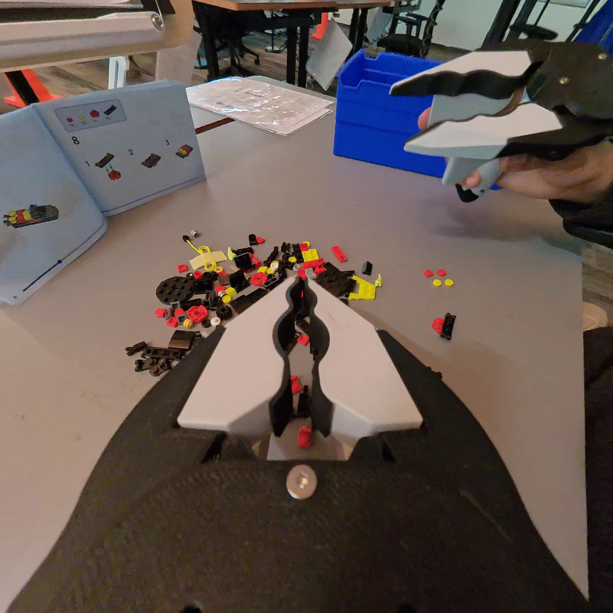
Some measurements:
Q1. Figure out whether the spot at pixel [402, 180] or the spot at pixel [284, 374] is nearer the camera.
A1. For the spot at pixel [284, 374] versus the spot at pixel [402, 180], closer to the camera is the spot at pixel [284, 374].

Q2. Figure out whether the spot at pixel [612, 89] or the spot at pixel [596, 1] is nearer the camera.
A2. For the spot at pixel [596, 1] versus the spot at pixel [612, 89], closer to the camera is the spot at pixel [612, 89].

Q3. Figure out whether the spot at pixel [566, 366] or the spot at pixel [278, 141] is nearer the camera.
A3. For the spot at pixel [278, 141] versus the spot at pixel [566, 366], closer to the camera is the spot at pixel [566, 366].

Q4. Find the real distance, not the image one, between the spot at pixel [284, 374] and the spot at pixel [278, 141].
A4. In the real scene, the spot at pixel [284, 374] and the spot at pixel [278, 141] are separated by 48.1 cm, point to point.

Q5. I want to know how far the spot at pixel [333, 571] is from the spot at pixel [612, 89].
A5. Measured in 3D, the distance from the spot at pixel [333, 571] to the spot at pixel [612, 89] is 31.4 cm.

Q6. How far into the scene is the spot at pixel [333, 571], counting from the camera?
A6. Relative to the camera, the spot at pixel [333, 571] sits at a depth of 4.0 cm.

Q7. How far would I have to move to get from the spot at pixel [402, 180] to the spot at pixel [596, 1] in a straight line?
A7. The segment joining the spot at pixel [402, 180] and the spot at pixel [596, 1] has a length of 150.2 cm.

